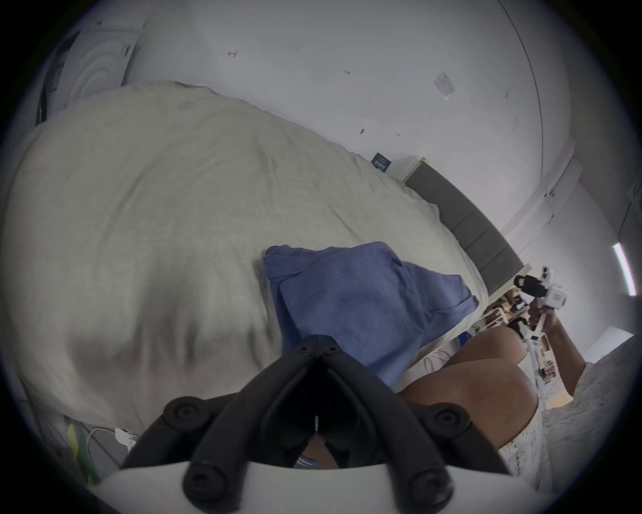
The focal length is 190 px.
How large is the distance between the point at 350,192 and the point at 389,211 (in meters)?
0.177

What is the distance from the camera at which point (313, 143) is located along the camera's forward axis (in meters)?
0.663

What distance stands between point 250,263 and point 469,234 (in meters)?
1.270

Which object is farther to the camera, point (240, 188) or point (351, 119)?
point (351, 119)

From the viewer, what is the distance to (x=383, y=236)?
1.315 ft

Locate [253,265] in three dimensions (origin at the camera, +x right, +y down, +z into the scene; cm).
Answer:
(-6.3, 0.8, 16.9)

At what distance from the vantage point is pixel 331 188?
0.400 metres

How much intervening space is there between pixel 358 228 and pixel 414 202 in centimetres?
89.0

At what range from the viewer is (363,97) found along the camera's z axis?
0.915 metres

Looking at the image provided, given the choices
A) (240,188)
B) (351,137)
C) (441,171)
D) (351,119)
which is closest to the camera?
(240,188)

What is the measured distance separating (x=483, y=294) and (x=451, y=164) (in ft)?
4.763

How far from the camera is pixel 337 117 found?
1.004 meters

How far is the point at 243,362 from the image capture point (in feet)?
0.388

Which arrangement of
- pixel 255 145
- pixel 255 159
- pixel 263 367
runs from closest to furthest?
pixel 263 367, pixel 255 159, pixel 255 145

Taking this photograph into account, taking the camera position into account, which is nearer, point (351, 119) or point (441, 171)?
point (351, 119)

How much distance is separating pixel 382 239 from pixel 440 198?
112.3cm

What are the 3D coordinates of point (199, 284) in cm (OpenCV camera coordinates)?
(-9.5, 2.1, 12.8)

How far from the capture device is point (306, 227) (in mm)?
253

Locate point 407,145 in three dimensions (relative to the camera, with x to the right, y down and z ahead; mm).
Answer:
(694, -909, 1265)

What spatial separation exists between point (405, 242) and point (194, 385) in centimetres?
50.6

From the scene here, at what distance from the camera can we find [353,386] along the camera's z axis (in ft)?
0.197

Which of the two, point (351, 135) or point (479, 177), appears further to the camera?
point (479, 177)

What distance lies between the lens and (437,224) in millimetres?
1023
